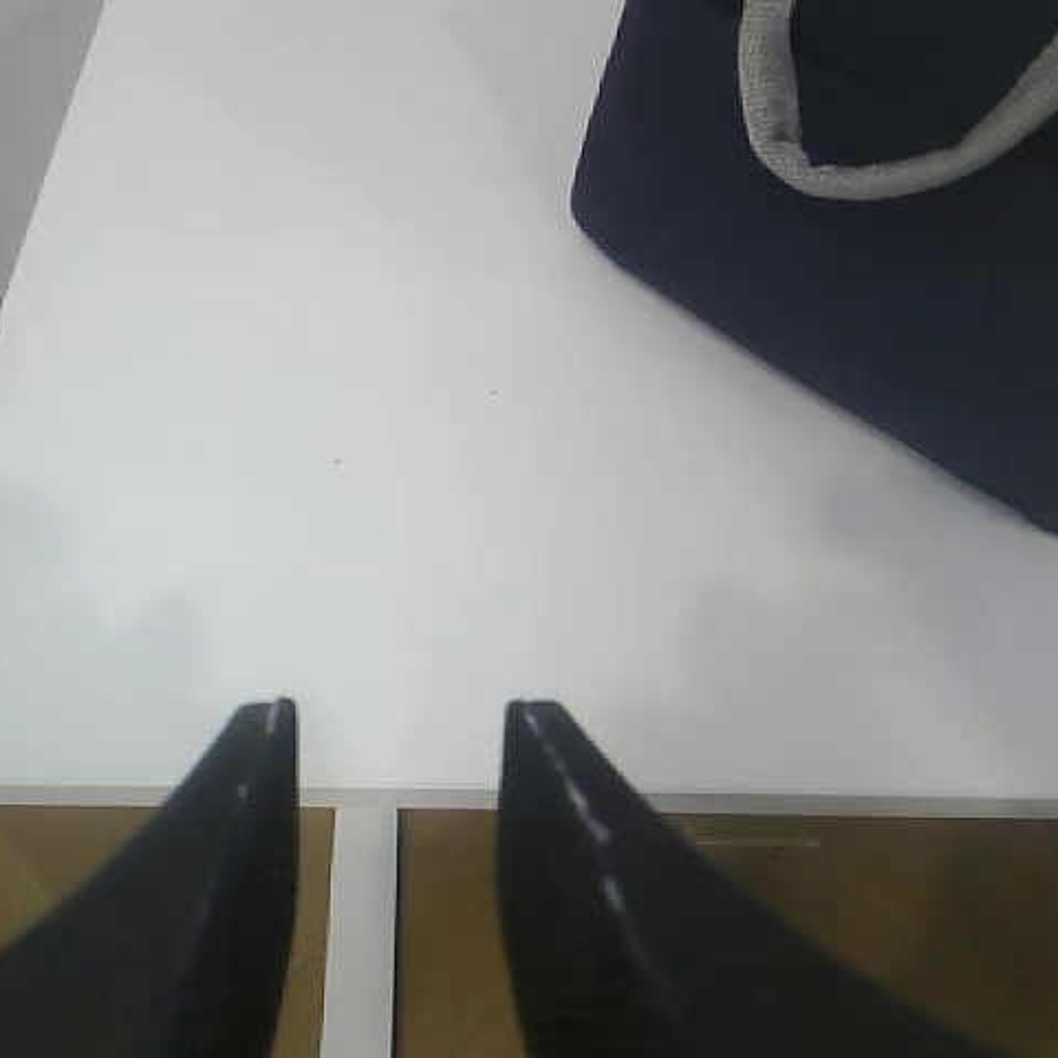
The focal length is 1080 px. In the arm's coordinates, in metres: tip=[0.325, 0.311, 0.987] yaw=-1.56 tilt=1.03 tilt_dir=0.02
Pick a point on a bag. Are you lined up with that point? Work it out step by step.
Bag: at (865, 245)
Spot straight below the gripper: below the picture
Error right in the picture ≈ 0.139 m
Error up in the picture ≈ 0.215 m
Picture right, in the arm's axes = (cos(yaw), sin(yaw)) = (cos(-1.56), sin(-1.56)) = (0.011, -1.000)
Picture up, in the arm's axes = (-sin(yaw), cos(yaw)) = (1.000, 0.011)
Move = error right · picture right + error up · picture up = 0.139 · (0.011, -1.000) + 0.215 · (1.000, 0.011) = (0.217, -0.137) m
New position = tip + move = (0.325, 0.311) + (0.217, -0.137) = (0.542, 0.174) m
Length of the move = √(0.217² + (-0.137)²) = 0.257 m
Lined up (within 0.02 m)? 0.257 ≥ 0.02, so no
